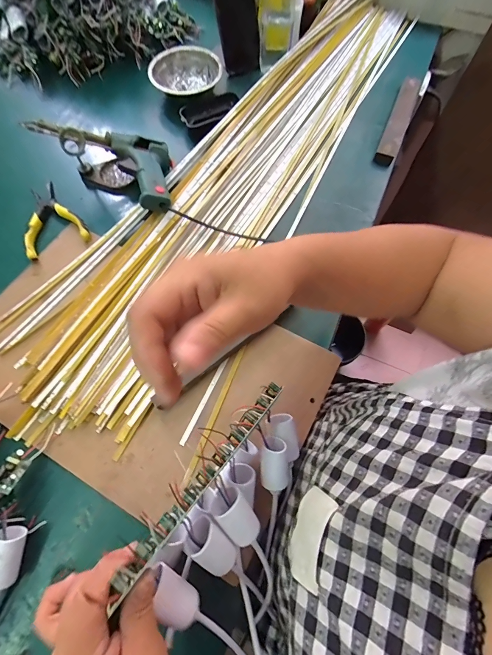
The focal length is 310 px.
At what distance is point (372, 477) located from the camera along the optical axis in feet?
0.695

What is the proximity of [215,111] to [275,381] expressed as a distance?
0.468 m

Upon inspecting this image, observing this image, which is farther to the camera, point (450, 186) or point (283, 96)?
point (450, 186)

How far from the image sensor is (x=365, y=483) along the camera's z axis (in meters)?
0.214

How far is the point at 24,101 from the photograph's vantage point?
0.551 meters

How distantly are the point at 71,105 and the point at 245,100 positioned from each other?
0.321 metres

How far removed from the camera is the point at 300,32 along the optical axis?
56.6 centimetres

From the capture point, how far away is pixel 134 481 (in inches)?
13.11

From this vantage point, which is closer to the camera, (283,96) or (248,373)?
(248,373)

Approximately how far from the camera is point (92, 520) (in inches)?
12.71

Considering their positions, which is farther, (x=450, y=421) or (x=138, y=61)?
(x=138, y=61)

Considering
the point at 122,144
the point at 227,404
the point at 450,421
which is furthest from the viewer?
the point at 122,144

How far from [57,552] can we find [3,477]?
0.309 feet

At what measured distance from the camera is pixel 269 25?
515 millimetres

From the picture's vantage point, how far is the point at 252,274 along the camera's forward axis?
18.8 centimetres

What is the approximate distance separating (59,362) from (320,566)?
33.6 cm

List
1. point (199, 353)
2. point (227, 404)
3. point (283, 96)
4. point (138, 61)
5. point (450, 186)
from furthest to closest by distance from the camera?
point (450, 186) → point (138, 61) → point (283, 96) → point (227, 404) → point (199, 353)

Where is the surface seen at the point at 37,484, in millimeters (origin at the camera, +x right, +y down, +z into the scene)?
(-227, 171, 335)

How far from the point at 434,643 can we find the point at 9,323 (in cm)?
50.0

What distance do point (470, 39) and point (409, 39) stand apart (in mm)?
95

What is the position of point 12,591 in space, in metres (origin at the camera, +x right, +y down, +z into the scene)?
(-0.229, 0.258, 0.301)

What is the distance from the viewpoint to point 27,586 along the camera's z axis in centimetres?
30.3

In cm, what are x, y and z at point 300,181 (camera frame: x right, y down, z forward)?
(8.4, -22.8, 48.1)
